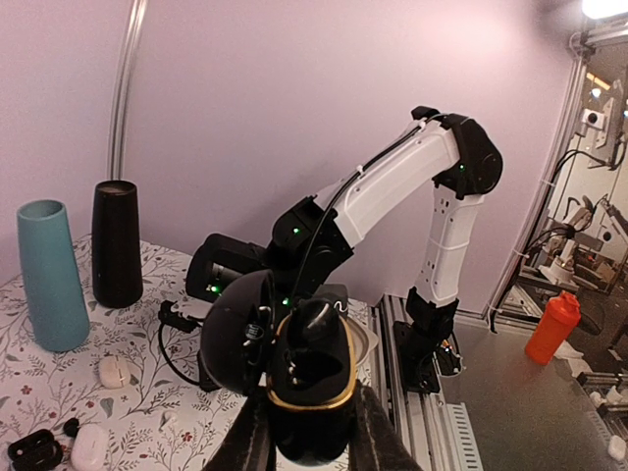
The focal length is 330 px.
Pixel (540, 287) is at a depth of 105 centimeters.
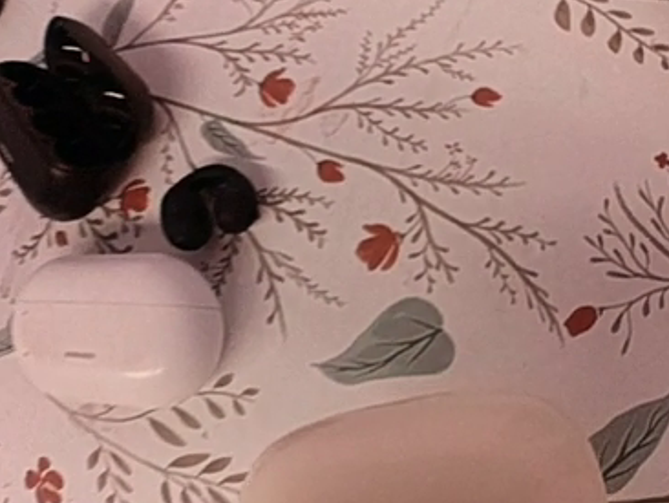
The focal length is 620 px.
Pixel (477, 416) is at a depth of 8 centimeters.
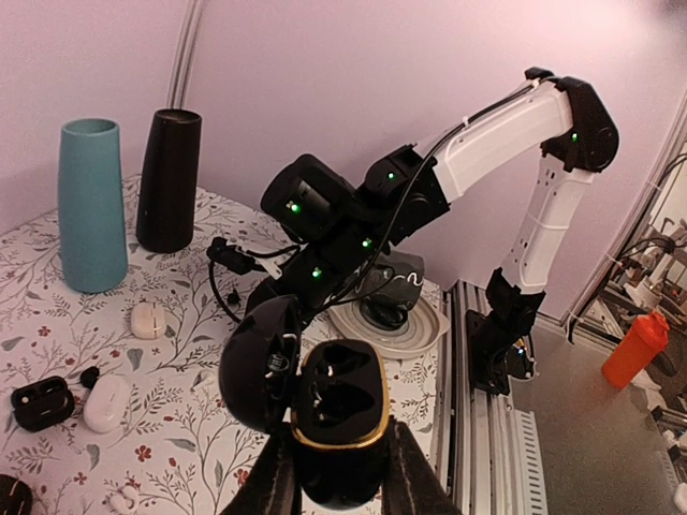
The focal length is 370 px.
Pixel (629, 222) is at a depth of 59 centimeters.
